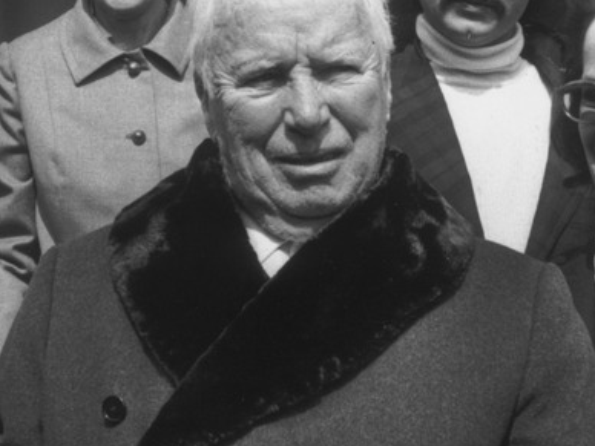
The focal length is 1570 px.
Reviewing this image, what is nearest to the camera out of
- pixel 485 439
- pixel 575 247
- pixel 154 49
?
pixel 485 439

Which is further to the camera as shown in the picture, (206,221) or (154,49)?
(154,49)

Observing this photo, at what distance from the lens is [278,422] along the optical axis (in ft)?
7.09

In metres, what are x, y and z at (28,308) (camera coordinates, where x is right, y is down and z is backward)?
(-0.40, 0.13, -2.35)

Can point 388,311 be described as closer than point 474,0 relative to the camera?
Yes

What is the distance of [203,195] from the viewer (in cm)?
234

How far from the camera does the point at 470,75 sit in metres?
3.00

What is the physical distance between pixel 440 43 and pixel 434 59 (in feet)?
0.11

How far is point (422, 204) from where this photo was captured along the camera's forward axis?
2287mm

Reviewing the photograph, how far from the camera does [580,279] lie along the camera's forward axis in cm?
258

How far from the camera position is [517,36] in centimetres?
302

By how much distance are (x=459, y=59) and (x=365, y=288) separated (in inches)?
35.3

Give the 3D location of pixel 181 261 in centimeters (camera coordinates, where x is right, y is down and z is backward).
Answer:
(-17, 6, -229)

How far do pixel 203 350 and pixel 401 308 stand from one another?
11.2 inches

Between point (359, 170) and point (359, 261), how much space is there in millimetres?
135

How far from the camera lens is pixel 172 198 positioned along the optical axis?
7.77 ft

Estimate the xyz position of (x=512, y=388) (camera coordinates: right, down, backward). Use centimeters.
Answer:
(30, 23, -219)

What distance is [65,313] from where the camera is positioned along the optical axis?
231 centimetres

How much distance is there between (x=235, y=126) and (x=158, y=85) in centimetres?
94

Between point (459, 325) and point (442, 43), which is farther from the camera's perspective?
point (442, 43)

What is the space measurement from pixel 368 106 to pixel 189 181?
30 centimetres

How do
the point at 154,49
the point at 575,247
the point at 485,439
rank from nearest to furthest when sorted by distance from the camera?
1. the point at 485,439
2. the point at 575,247
3. the point at 154,49

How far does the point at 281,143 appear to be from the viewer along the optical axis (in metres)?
2.25
